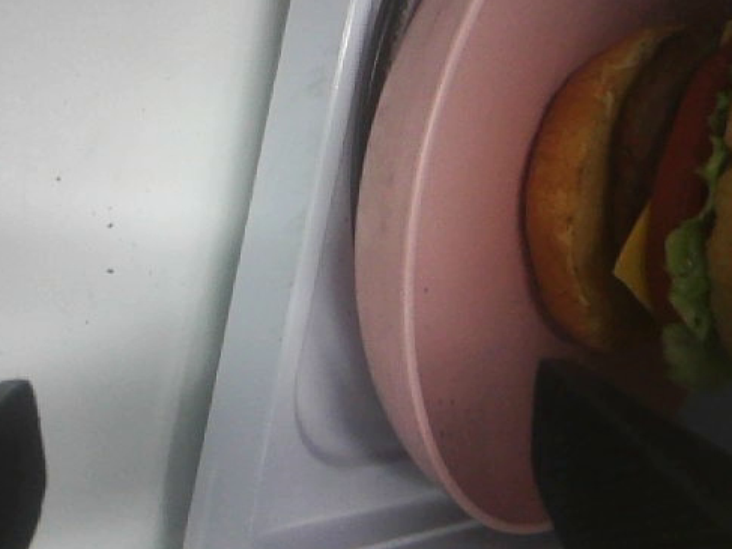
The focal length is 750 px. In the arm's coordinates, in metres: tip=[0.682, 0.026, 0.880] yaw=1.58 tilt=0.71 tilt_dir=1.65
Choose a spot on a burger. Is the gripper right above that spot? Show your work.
Burger: pixel (644, 178)
Spot straight below the gripper: (1, 244)
Offset right in the picture ≈ 0.144 m
Offset up in the picture ≈ 0.016 m
Picture right, in the arm's axes = (cos(yaw), sin(yaw)) = (cos(1.58), sin(1.58)) = (-0.009, 1.000)
Picture up, in the arm's axes = (-sin(yaw), cos(yaw)) = (-1.000, -0.009)
Move = offset right × picture right + offset up × picture up = 0.144 × (-0.009, 1.000) + 0.016 × (-1.000, -0.009) = (-0.017, 0.144) m
New position = tip + move = (0.682, 0.026) + (-0.017, 0.144) = (0.665, 0.170) m
Length of the move = √((-0.017)² + 0.144²) = 0.145 m
Lined up (within 0.02 m)? 0.145 ≥ 0.02, so no
